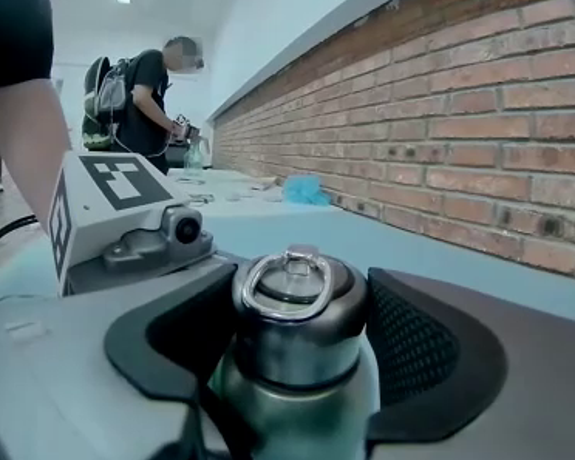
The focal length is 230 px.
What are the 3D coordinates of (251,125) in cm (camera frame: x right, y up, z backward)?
(-29.0, 78.0, -164.2)

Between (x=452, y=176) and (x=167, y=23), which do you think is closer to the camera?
(x=452, y=176)

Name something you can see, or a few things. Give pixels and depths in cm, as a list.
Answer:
- steel lid [299, 306]: 7.8 cm

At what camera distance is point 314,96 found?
853mm

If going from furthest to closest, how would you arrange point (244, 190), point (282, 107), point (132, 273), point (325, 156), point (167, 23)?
1. point (167, 23)
2. point (282, 107)
3. point (244, 190)
4. point (325, 156)
5. point (132, 273)

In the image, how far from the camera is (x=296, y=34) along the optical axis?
2.245 feet

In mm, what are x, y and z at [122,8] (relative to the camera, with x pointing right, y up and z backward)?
(-2629, 3061, -2075)

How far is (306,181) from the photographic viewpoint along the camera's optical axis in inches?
31.51

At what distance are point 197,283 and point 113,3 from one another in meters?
4.37

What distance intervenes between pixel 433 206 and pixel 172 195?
1.716ft

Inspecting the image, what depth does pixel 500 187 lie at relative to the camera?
336 millimetres

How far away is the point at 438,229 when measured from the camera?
0.47 metres

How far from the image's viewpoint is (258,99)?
1472mm

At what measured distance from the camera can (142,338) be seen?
0.06 metres

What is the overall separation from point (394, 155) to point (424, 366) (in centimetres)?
59.0

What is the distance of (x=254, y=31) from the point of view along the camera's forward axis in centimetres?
114.2

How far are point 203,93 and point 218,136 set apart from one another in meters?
1.00

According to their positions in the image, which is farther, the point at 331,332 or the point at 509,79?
the point at 509,79
